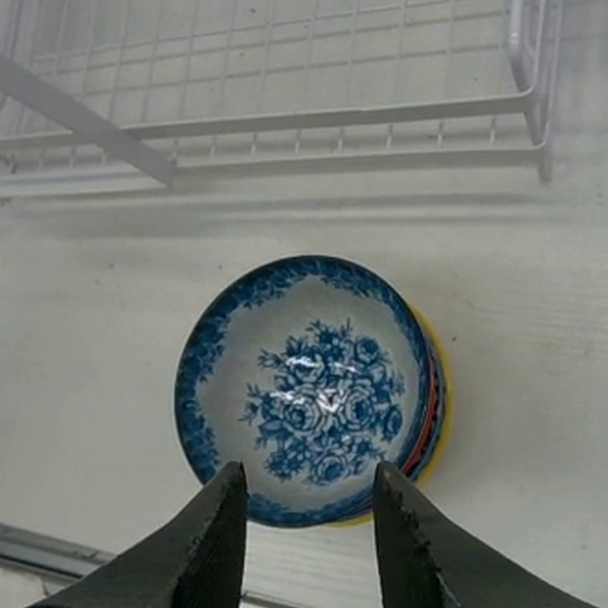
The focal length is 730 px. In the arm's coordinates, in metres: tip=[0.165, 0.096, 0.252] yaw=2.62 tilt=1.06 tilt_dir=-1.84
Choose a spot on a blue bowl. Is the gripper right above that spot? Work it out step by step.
Blue bowl: pixel (313, 388)
Going straight down, the gripper lands at: (512, 462)
Offset right in the picture ≈ -0.081 m
Offset up in the picture ≈ 0.035 m
Picture right, in the arm's axes = (cos(yaw), sin(yaw)) = (cos(2.62), sin(2.62)) = (-0.867, 0.498)
Picture up, in the arm's axes = (-sin(yaw), cos(yaw)) = (-0.498, -0.867)
Move = offset right × picture right + offset up × picture up = -0.081 × (-0.867, 0.498) + 0.035 × (-0.498, -0.867) = (0.053, -0.071) m
Goal = tip + move = (0.165, 0.096) + (0.053, -0.071) = (0.218, 0.025) m
Length of the move = √(0.053² + (-0.071)²) = 0.089 m
Lined up (within 0.02 m)? 0.089 ≥ 0.02, so no
